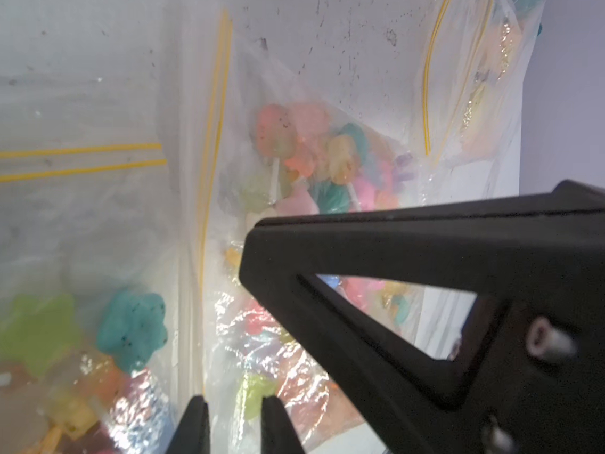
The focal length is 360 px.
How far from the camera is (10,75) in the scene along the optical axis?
0.265 feet

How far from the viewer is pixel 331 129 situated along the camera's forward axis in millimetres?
198

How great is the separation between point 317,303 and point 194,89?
0.279 ft

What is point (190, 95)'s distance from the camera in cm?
12.5

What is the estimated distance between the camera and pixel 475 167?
42.0 centimetres

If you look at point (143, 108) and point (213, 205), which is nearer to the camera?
point (143, 108)

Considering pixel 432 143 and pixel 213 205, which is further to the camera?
pixel 432 143

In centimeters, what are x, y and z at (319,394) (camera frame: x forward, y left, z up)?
(18.3, -0.6, -7.6)

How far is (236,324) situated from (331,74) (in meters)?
0.13

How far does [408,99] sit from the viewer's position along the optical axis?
0.27 m

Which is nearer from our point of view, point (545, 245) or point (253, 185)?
point (545, 245)

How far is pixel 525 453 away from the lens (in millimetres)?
74

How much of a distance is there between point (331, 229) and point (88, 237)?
0.07 m

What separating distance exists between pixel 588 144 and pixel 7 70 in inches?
28.54

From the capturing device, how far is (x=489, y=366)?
3.28 inches

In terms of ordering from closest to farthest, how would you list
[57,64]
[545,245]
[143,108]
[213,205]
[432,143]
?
[545,245] → [57,64] → [143,108] → [213,205] → [432,143]

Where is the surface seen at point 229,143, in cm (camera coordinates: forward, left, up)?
(14.3, 3.1, 3.2)

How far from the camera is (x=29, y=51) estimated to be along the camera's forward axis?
83mm

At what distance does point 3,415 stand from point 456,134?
0.38 meters

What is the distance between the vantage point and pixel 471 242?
0.07m

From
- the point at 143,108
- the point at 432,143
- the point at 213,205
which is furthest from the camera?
the point at 432,143

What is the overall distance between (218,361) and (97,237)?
0.243 ft

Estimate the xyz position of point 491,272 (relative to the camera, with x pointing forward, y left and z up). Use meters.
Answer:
(0.072, -0.033, -0.007)
